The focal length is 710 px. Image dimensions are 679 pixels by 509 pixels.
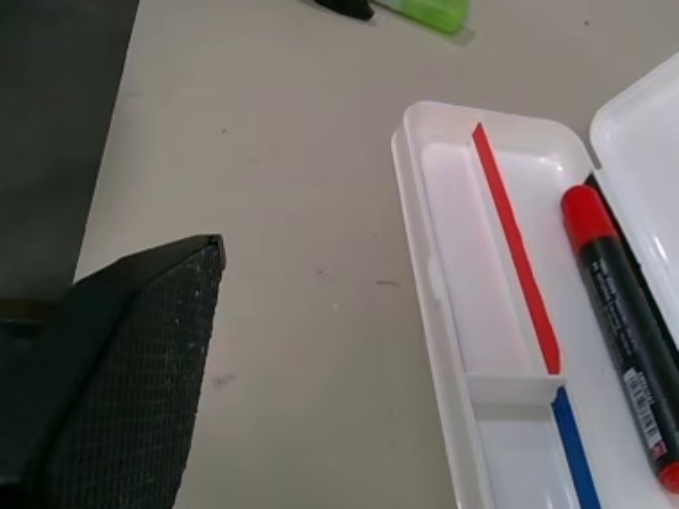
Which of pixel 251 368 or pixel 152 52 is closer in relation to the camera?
pixel 251 368

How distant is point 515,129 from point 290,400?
0.158 meters

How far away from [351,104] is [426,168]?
0.049m

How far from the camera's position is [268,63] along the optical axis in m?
0.322

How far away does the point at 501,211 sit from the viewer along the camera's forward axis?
0.277m

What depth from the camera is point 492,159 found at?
0.291 m

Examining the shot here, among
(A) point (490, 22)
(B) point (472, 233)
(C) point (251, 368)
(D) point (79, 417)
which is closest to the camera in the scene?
(D) point (79, 417)

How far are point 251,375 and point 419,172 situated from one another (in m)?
0.103

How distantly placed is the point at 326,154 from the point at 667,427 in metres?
0.162

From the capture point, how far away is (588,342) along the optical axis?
246 mm

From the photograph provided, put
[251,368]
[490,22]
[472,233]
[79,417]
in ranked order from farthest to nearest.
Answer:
[490,22] > [472,233] > [251,368] > [79,417]

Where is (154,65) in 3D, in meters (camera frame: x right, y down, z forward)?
(-0.080, -0.083, 0.309)

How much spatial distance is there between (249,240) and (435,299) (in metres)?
0.069

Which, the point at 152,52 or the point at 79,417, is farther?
the point at 152,52

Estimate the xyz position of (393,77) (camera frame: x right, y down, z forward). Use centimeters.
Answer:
(2.6, -8.5, 33.2)

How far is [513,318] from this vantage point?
0.248 m

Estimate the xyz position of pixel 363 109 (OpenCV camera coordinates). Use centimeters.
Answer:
(1.1, -6.5, 31.1)

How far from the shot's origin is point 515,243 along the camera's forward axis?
0.267m

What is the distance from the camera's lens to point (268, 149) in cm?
28.5

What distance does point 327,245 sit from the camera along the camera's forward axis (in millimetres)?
257

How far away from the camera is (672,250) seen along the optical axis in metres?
0.252

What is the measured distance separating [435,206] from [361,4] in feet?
0.448

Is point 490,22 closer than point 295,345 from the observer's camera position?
No
